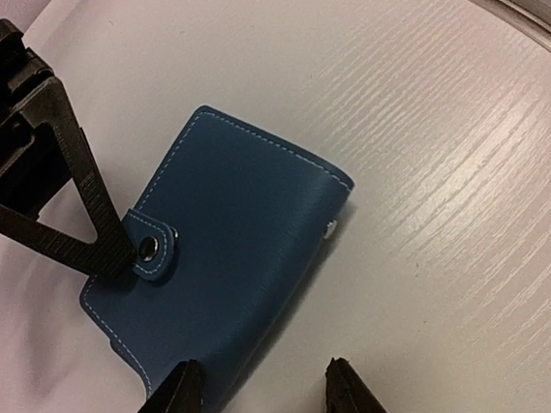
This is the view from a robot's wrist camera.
* **the point at column 82, row 122 behind the point at column 308, row 398 (depth):** 0.11 m
* **the point at column 298, row 209 depth:** 0.10 m
* **the point at column 342, row 265 distance to camera:** 0.11 m
* **Euclidean the point at column 308, row 398–the point at column 53, row 139:** 0.14 m
* **the point at column 188, row 319-to-point at column 83, row 228 depth gap:** 0.07 m
* **the point at column 53, row 139 z distance from camera:** 0.11 m
* **the point at column 82, row 122–the point at column 83, row 228 distance:** 0.09 m
